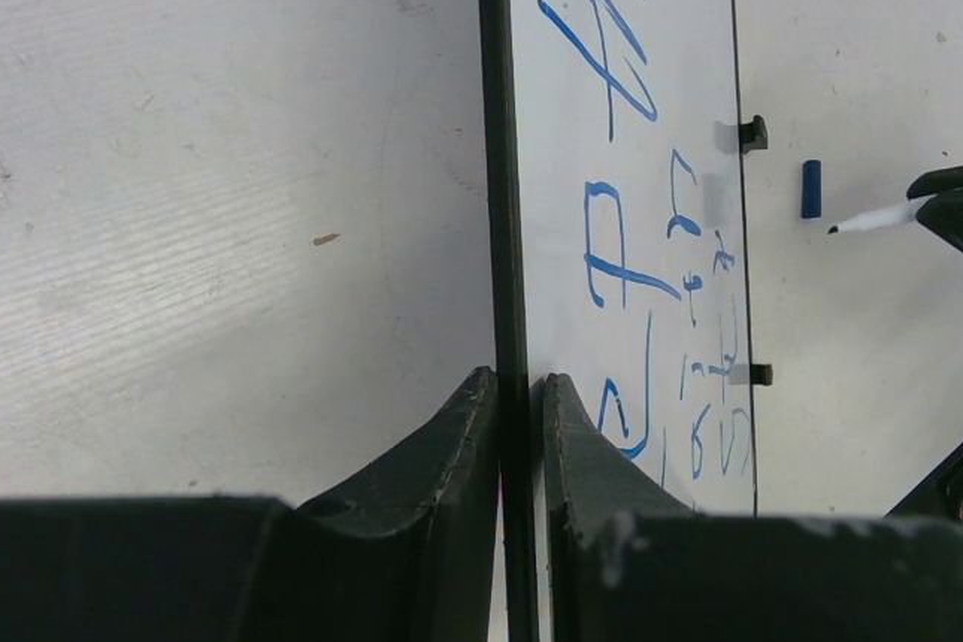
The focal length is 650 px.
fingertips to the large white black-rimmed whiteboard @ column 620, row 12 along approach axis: 12.4 centimeters
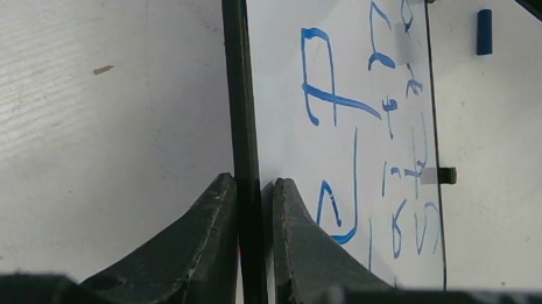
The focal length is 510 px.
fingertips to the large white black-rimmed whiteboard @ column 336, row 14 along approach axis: 8.7 centimeters
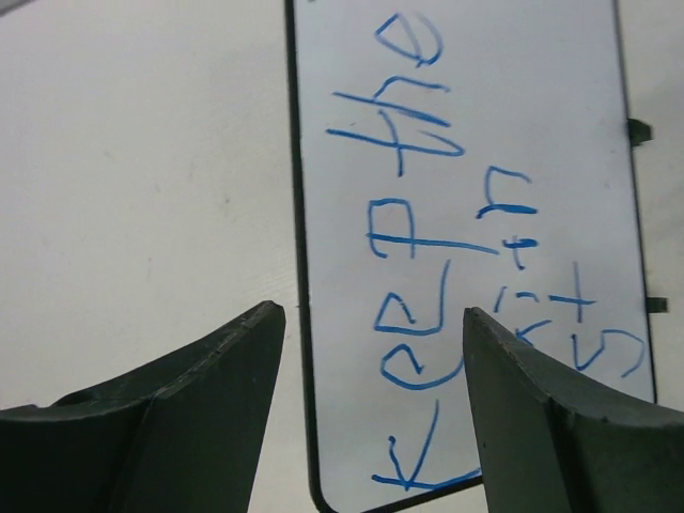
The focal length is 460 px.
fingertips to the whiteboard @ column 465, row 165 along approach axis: 16.3 centimeters
